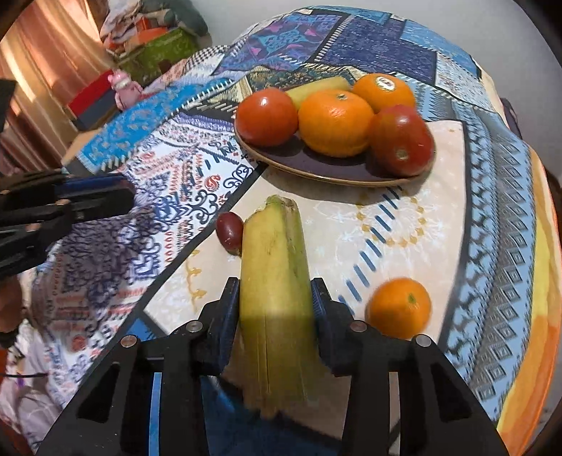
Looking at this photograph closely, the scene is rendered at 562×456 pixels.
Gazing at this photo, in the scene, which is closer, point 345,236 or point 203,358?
point 203,358

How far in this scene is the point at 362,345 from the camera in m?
0.065

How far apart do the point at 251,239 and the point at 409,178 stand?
0.114 meters

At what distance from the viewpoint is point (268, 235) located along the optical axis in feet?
0.360

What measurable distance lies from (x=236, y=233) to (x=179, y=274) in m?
0.046

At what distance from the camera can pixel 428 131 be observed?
114 millimetres

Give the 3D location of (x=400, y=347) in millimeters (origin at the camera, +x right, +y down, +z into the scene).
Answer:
(45, 44, 66)

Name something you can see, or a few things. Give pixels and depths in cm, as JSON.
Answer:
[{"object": "dark red grape", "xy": [228, 231], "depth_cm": 13.2}, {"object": "small orange", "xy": [400, 308], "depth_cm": 8.8}]

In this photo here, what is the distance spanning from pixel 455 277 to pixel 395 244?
0.050 metres

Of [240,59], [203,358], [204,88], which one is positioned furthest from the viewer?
[240,59]

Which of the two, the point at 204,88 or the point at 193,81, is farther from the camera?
the point at 193,81

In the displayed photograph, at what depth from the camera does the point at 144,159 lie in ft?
0.653

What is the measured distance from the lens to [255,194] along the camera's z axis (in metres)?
0.162

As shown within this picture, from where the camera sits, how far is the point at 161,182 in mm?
176

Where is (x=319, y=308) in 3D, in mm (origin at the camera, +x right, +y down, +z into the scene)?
(17, 35, 90)

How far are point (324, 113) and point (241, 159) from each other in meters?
0.080

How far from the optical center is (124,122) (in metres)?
0.276

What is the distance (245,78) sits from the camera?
11.12 inches
